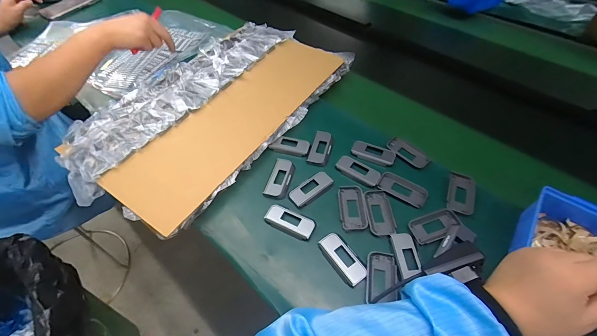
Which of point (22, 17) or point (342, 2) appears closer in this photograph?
point (22, 17)

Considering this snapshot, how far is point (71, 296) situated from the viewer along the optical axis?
556mm

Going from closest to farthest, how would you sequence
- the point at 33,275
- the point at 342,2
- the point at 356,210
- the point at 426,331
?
the point at 426,331 < the point at 356,210 < the point at 33,275 < the point at 342,2

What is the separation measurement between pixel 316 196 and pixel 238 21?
690 mm

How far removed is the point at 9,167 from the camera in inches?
25.16

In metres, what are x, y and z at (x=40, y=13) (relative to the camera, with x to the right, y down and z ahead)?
(-0.748, -0.448, 0.853)

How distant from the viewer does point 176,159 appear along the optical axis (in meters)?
0.501

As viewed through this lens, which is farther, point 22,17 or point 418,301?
point 22,17

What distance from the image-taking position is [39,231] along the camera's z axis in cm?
75.2

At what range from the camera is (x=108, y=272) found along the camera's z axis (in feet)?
3.574

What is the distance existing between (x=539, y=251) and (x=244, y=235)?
0.353 metres

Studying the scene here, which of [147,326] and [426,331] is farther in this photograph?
[147,326]

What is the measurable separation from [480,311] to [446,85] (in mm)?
577

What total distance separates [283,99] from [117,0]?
74.8 centimetres

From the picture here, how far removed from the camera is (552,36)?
661 millimetres

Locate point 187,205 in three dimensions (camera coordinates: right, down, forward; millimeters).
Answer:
(-167, 57, 443)

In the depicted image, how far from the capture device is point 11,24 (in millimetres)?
798

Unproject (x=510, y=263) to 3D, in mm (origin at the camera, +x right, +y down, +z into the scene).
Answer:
(223, 100, 310)

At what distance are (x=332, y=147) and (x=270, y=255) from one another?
0.222m

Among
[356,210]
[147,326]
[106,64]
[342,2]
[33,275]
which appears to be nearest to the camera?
[356,210]

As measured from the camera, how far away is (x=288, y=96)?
58.0cm

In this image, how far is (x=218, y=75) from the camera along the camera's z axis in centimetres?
61.4
